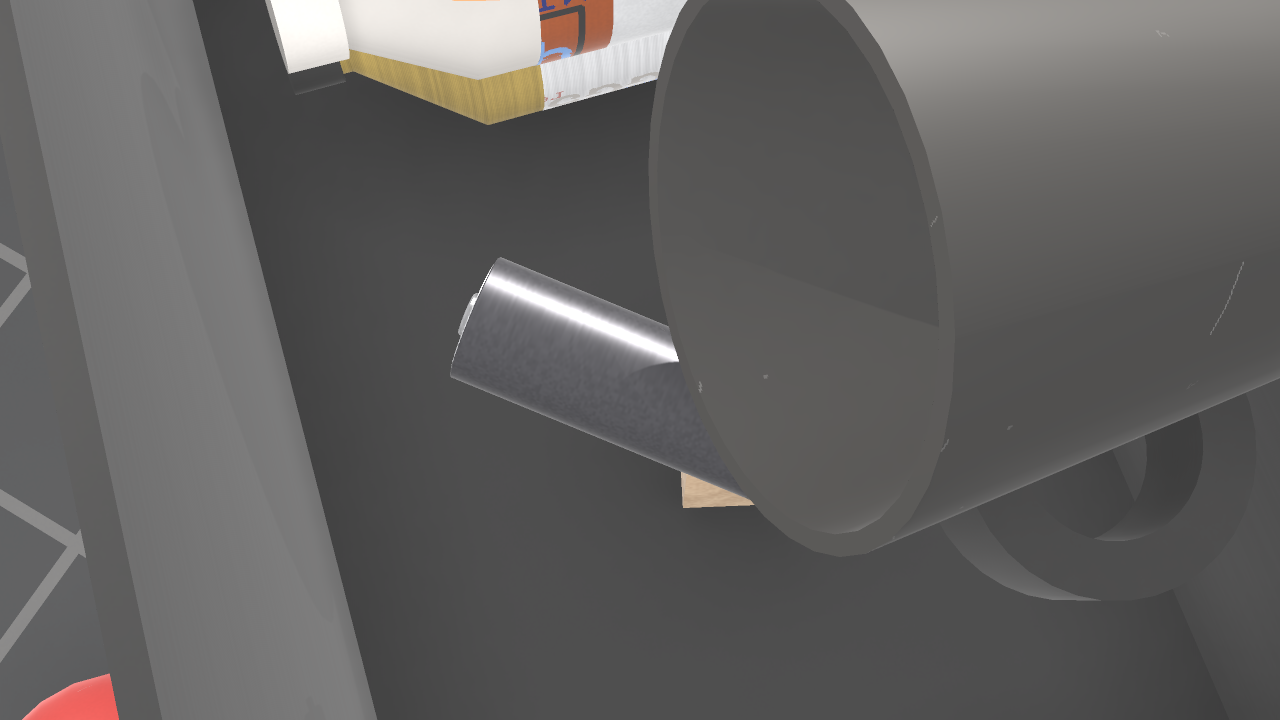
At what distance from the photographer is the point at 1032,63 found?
192mm

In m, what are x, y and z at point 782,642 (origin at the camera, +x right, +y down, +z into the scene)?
(0.034, 0.068, 0.396)

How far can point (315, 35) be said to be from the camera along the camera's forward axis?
337mm

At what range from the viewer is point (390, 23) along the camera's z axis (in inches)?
13.31

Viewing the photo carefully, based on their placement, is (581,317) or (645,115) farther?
(645,115)

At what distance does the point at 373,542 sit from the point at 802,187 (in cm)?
19.0

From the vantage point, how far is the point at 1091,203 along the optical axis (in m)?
0.19

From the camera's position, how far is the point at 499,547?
404 mm

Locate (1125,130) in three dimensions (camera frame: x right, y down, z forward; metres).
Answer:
(0.057, -0.027, 0.194)

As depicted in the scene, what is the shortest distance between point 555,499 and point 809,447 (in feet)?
0.58

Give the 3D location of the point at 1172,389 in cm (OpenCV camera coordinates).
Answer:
(6.7, 0.4, 20.9)

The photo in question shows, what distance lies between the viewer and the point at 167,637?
189 millimetres

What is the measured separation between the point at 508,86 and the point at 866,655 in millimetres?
162

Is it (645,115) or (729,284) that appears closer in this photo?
(729,284)

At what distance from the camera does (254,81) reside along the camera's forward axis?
449 mm

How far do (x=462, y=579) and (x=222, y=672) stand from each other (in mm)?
186

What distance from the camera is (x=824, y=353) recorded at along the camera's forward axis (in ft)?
0.82

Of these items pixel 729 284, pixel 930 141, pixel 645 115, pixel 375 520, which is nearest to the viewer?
pixel 930 141

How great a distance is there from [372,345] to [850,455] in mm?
210

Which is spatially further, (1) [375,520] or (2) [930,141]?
(1) [375,520]

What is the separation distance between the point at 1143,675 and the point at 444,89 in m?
0.22

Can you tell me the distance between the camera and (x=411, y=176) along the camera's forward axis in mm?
439

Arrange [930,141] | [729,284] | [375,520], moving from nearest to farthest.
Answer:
[930,141] → [729,284] → [375,520]
